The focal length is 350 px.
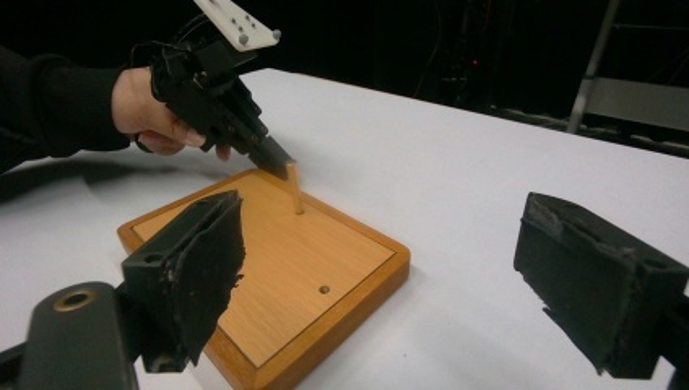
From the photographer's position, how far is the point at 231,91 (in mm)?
304

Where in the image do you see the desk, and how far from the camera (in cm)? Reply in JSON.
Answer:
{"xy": [455, 163], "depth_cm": 35.8}

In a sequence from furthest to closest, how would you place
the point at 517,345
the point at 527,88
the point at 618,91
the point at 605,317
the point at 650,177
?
the point at 527,88 → the point at 618,91 → the point at 650,177 → the point at 517,345 → the point at 605,317

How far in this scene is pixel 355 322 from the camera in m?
0.19

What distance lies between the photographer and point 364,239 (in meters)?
0.23

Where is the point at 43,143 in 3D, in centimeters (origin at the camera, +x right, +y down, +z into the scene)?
(-25.3, -4.3, 29.5)

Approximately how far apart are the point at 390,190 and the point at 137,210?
0.22m

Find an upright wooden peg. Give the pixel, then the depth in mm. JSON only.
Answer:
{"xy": [296, 190], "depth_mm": 255}

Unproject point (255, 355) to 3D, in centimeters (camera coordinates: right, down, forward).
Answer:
(-4.1, 7.4, 16.3)

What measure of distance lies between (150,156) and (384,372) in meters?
0.35

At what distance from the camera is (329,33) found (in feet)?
5.06

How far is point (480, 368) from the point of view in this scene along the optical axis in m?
0.18

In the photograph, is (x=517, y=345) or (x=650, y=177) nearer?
(x=517, y=345)

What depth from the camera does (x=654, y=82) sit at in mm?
1503

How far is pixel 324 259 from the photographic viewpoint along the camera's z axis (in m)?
0.21

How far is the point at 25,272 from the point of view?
0.24 meters

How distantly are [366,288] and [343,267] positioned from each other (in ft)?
0.07

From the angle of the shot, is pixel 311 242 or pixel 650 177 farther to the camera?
pixel 650 177

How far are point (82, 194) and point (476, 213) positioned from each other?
0.36 metres
